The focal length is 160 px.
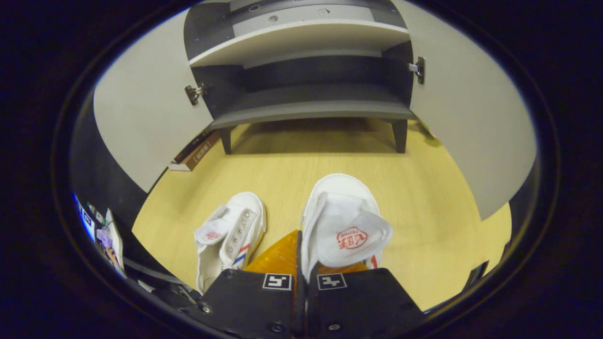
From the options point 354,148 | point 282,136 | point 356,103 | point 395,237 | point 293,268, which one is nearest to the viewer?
point 293,268

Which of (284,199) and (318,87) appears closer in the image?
(284,199)

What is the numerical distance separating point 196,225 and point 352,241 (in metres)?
0.316

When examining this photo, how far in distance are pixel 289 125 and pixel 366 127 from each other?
0.796 feet

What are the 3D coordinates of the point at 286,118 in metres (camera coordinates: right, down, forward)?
(-0.030, -0.116, 0.293)

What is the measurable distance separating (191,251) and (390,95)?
1.969 feet

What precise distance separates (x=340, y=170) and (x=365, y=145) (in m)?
0.112

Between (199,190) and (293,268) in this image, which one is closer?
(293,268)

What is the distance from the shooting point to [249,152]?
0.418 meters

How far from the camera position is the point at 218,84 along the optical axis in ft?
1.077

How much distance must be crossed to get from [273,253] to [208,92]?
41.9 cm

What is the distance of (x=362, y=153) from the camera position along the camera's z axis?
338mm

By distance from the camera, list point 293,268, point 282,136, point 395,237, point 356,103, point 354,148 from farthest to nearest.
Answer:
point 282,136, point 354,148, point 356,103, point 395,237, point 293,268

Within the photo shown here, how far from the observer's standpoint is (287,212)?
0.858 feet

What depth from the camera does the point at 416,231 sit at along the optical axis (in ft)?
0.598

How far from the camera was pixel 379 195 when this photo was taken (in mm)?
251

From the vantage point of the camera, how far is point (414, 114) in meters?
0.216

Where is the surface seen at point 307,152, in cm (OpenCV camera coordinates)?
(1.5, -4.7, 37.3)

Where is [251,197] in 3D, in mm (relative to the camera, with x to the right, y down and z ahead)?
(-84, 54, 249)

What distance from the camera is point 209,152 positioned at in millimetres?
467

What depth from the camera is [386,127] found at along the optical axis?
15.91 inches

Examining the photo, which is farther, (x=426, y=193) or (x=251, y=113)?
(x=251, y=113)

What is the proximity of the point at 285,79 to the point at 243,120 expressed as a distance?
30.2cm
